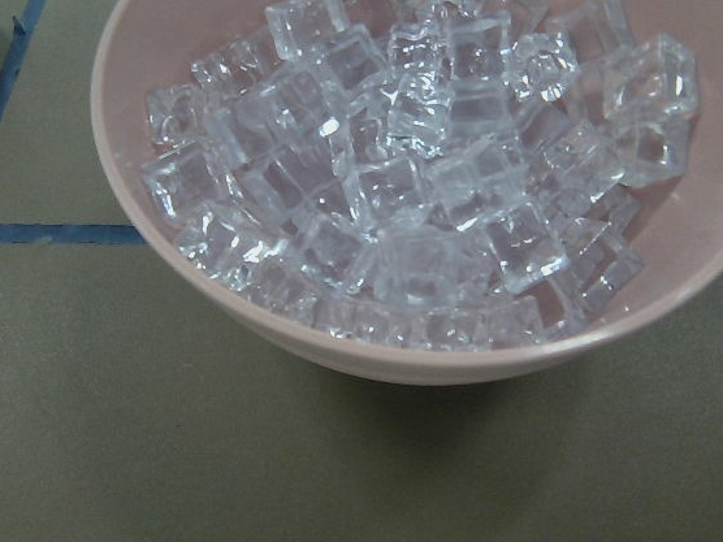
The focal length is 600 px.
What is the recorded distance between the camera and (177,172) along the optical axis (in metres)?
0.184

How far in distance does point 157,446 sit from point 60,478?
0.118 feet

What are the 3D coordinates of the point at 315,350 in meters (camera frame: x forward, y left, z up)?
(0.147, 0.011, -0.019)

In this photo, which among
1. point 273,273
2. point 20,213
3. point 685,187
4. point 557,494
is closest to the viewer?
point 273,273

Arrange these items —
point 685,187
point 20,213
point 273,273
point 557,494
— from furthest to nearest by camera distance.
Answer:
point 20,213 > point 557,494 > point 685,187 > point 273,273

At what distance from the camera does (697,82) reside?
20.6 centimetres

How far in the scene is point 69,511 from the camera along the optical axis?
0.697ft

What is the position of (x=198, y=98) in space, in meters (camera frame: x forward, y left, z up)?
(0.209, 0.057, 0.060)

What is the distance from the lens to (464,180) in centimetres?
20.2

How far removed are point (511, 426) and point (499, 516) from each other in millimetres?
32

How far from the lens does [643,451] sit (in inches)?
8.84

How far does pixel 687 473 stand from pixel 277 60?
0.215 m

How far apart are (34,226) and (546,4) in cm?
24.0

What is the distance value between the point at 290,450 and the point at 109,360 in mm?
81

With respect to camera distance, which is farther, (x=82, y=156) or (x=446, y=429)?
(x=82, y=156)

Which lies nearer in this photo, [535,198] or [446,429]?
[535,198]

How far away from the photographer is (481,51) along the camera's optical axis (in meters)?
0.233

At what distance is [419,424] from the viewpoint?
0.228 meters

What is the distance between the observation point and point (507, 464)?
0.222 meters

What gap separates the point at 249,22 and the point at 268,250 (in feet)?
0.358

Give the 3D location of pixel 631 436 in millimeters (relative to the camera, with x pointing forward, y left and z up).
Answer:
(227, -101, -62)

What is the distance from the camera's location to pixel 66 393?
0.763ft

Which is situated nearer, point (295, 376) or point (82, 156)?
point (295, 376)
